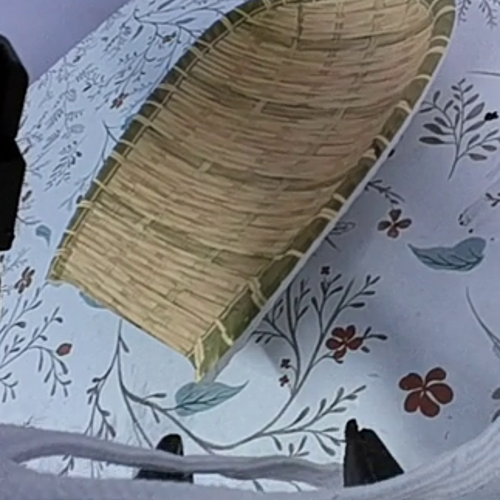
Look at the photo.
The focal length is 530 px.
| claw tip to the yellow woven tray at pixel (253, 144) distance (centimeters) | 18 |
